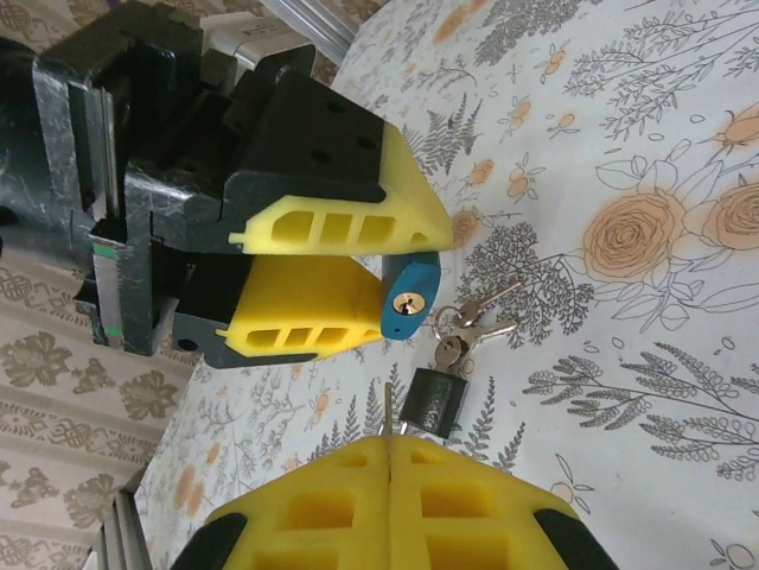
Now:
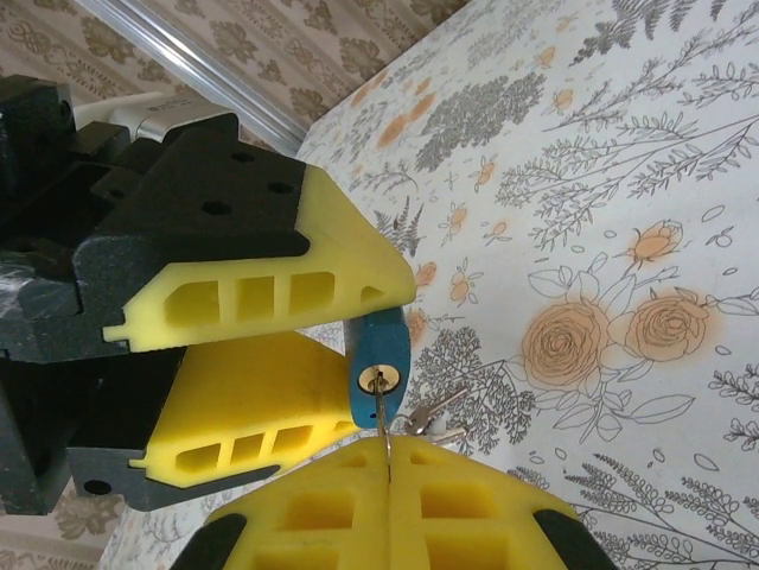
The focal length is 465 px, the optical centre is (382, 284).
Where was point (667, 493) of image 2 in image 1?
[732, 379]
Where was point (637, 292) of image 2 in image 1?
[722, 179]
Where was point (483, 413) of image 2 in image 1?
[536, 306]
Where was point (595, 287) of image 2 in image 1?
[673, 176]
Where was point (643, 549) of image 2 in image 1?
[699, 430]
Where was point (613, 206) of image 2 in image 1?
[705, 87]
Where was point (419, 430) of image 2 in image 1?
[468, 323]
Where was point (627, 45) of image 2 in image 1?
out of view
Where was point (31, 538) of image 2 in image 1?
[104, 415]
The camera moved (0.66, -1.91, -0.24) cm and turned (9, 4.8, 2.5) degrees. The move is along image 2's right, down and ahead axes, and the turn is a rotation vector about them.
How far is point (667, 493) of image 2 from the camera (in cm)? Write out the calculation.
In image 1: (732, 379)
Lens distortion: small
Corrected for the turn = (732, 379) rotated by (-9, -4.8, -2.5) degrees = (692, 436)
Shift in y = 436 - 493 = -57 px
Pixels from centre = 436 - 284 = 152 px
Depth = (focal length * move down - pixels from centre * move ahead) / shift = (465 * (-1.91) - 152 * (-0.24)) / (-57) = (-888.15 - (-36.48)) / (-57) = -851.67 / (-57) = 14.9 cm
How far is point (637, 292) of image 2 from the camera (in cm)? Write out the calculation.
In image 1: (722, 179)
Lens distortion: small
Corrected for the turn = (722, 179) rotated by (-9, -4.8, -2.5) degrees = (656, 245)
Shift in y = 245 - 292 = -47 px
Pixels from centre = 245 - 284 = -39 px
Depth = (focal length * move down - pixels from centre * move ahead) / shift = (465 * (-1.91) - (-39) * (-0.24)) / (-47) = (-888.15 - 9.36) / (-47) = -897.51 / (-47) = 19.1 cm
